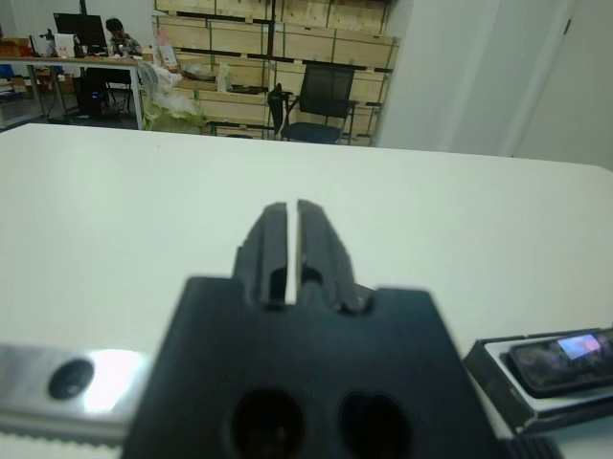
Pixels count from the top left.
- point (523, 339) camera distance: 0.176 m.
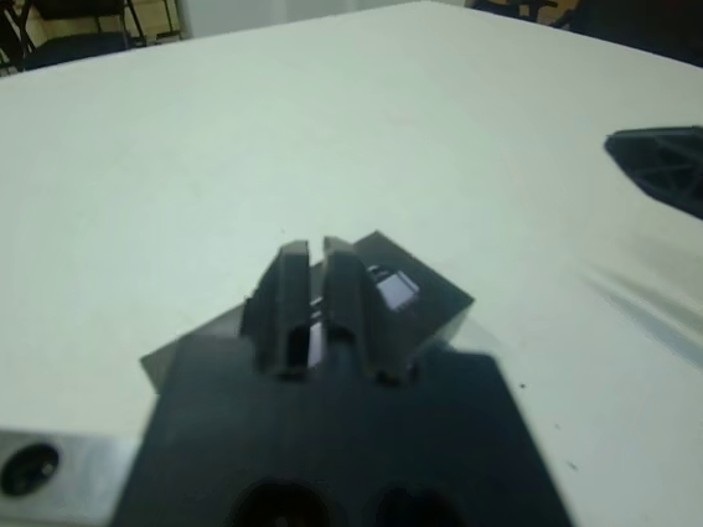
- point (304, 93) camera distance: 0.387 m.
